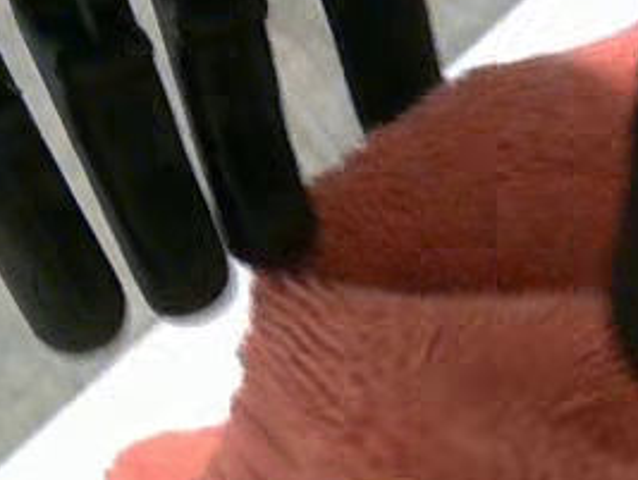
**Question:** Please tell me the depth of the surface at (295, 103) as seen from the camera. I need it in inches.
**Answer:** 26.6 inches

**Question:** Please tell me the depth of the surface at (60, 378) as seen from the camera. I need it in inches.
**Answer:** 24.8 inches

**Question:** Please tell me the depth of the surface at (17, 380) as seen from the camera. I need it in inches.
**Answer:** 24.5 inches

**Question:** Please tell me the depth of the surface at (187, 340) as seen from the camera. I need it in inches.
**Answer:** 22.4 inches

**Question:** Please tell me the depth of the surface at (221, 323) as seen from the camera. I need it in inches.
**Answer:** 21.6 inches

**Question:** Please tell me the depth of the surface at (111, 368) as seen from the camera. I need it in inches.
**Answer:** 25.0 inches

